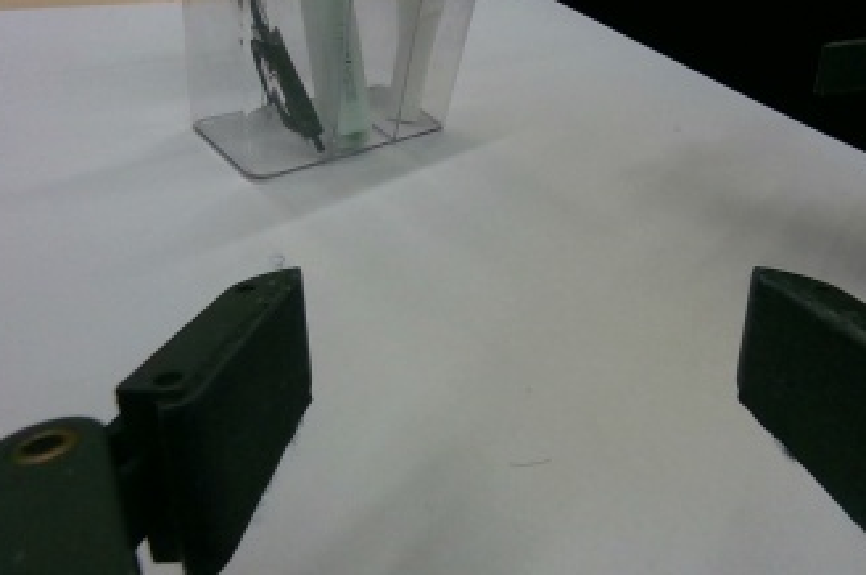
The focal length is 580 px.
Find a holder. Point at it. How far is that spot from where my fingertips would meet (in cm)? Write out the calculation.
Where the fingertips would meet: pixel (529, 297), depth ≈ 11.4 cm
Holder: pixel (326, 40), depth ≈ 23.9 cm
Forward = object depth − fingertip depth = 23.9 − 11.4 = 12.5 cm
Right of the fingertips ≈ -7.4 cm
Down from the fingertips ≈ -9.9 cm
Straight-line distance = √(forward² + right² + down²) = √(12.5² + (-7.4)² + (-9.9)²) = 17.6 cm
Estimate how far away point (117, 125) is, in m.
0.27
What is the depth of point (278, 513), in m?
0.15
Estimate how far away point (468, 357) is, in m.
0.21
